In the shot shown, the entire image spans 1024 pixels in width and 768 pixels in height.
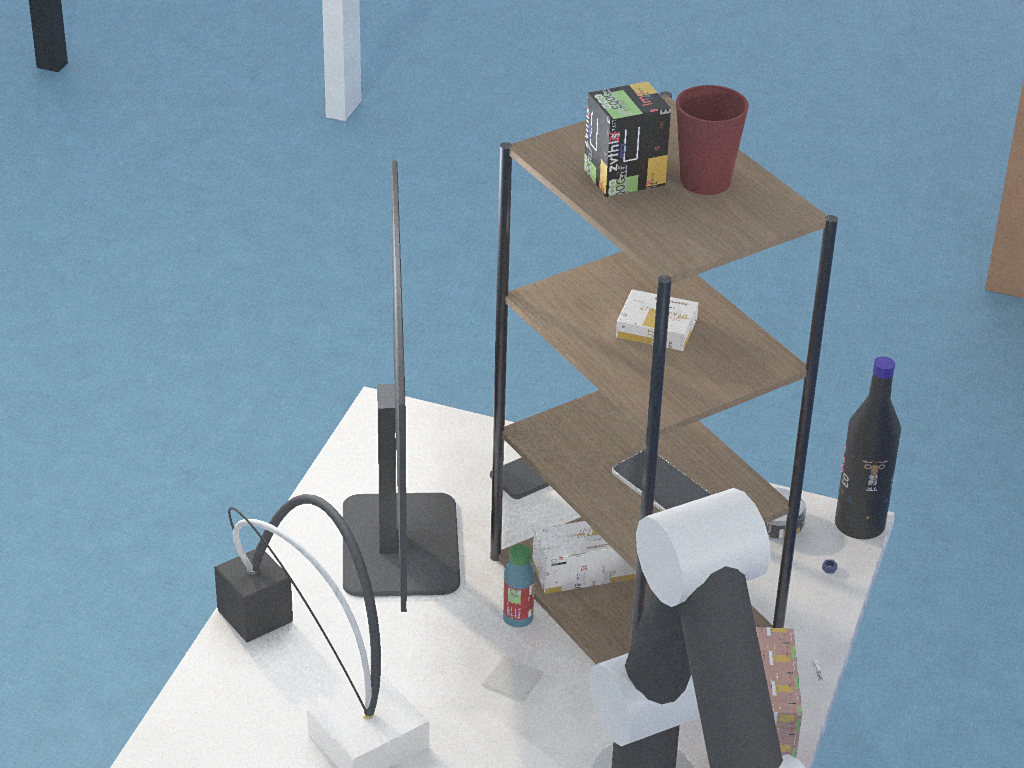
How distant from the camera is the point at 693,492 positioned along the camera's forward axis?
3091 millimetres

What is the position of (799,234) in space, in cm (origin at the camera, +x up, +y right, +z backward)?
(18.2, 35.0, -278.7)

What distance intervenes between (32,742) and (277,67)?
255.4cm

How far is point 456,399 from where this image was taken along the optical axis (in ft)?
16.909

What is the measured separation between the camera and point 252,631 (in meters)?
3.190

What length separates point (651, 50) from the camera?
6436mm

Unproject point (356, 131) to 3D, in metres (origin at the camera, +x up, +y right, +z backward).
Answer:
(0.669, -0.412, -6.055)

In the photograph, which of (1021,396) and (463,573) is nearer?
(463,573)

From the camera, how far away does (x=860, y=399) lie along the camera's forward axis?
5.189m

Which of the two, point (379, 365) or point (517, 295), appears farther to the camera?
point (379, 365)

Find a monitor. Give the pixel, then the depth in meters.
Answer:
(422, 508), 3.419 meters

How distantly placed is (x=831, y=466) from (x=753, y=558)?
95.81 inches

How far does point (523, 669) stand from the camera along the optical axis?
10.379 feet

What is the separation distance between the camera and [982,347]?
535.7cm

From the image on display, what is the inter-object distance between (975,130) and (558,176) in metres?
3.502

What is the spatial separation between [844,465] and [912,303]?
7.253ft

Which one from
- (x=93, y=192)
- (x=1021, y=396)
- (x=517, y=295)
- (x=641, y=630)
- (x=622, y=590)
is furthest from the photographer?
(x=93, y=192)

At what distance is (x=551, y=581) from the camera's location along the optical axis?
326.3cm
